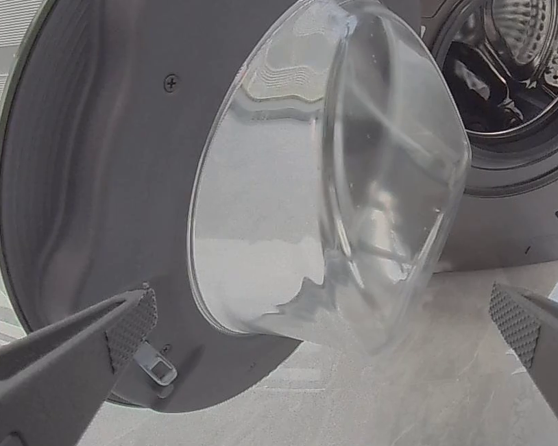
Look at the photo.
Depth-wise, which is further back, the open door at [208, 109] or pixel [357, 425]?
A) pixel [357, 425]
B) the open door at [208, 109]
A) pixel [357, 425]
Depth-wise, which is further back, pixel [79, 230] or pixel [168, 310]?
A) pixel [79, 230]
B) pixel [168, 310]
B) pixel [168, 310]
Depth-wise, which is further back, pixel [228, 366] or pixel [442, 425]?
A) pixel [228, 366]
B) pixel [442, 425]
B) pixel [442, 425]
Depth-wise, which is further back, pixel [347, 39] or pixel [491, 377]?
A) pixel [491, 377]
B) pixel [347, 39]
A) pixel [491, 377]
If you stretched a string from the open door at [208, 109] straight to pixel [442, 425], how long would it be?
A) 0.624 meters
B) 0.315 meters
A) 0.624 meters
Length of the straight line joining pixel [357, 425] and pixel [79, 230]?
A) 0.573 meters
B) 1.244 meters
A) 0.573 meters
